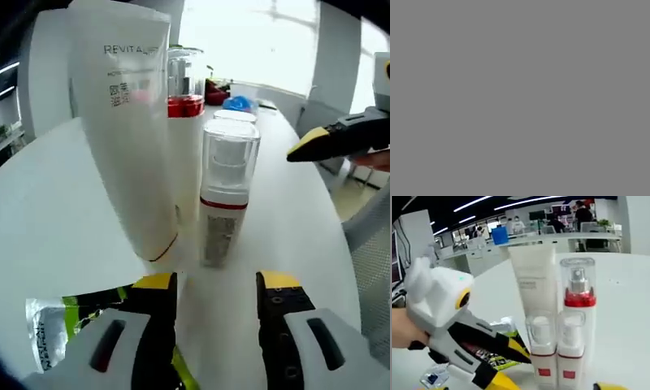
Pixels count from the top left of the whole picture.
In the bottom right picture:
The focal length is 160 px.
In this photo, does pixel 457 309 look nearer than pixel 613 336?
Yes

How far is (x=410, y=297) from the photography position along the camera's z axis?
0.141m

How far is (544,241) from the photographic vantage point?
235.2 centimetres

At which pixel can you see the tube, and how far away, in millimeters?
(536, 282), 183 millimeters

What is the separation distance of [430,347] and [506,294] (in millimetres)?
402

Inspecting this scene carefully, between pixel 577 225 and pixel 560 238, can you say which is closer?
pixel 560 238

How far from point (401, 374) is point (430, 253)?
410.3cm

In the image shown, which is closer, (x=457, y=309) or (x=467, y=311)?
(x=457, y=309)

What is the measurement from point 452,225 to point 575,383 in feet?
20.200

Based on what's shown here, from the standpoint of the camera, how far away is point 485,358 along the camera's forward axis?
27.3 cm

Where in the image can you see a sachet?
(495, 355)

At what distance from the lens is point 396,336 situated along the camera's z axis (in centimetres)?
15.5

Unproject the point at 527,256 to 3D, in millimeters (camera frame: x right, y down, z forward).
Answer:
(7, -42, 178)

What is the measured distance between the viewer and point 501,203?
5210mm

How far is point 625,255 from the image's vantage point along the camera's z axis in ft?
2.769

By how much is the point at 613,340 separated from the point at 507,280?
1.730 feet

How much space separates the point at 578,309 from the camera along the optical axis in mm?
164

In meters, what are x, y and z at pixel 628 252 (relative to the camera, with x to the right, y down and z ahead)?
(1.762, -0.739, 2.168)

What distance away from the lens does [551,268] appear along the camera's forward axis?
0.564 ft
